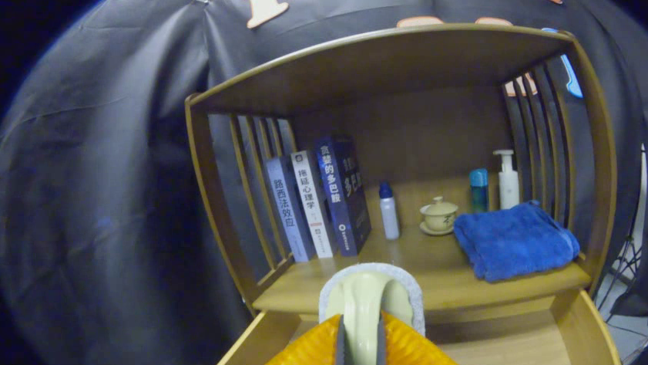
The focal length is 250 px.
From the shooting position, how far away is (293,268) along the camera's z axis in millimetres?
477

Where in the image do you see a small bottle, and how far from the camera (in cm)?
[387, 212], 51.6 cm

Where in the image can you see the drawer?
[580, 348]

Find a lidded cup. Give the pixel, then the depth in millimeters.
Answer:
(438,217), 469 millimeters

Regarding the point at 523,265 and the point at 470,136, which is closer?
the point at 523,265

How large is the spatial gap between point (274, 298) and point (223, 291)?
0.437m

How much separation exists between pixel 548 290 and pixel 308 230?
0.455m

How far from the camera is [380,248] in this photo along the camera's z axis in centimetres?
49.6

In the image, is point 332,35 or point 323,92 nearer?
point 323,92

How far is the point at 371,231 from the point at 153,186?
599mm

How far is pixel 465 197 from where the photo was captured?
0.540 meters

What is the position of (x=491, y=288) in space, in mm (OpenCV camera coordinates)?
(222, 156, 254)

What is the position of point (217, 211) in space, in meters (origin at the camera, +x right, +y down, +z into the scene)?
(-0.163, 0.043, 0.359)

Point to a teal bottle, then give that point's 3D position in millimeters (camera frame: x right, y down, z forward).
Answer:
(478, 188), at (312, 4, 449)

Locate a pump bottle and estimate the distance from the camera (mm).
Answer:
(506, 178), 428 mm

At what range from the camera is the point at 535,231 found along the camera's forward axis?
0.280m

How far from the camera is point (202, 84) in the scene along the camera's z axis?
0.736m

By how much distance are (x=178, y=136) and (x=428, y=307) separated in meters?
0.787

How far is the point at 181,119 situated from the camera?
67.5 centimetres

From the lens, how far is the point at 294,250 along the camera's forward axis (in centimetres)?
51.2

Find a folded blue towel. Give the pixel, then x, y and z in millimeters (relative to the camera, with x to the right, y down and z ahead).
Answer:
[515,241], at (273, 87, 276)

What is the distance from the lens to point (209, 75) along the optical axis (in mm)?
753

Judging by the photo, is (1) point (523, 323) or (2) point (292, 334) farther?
(2) point (292, 334)
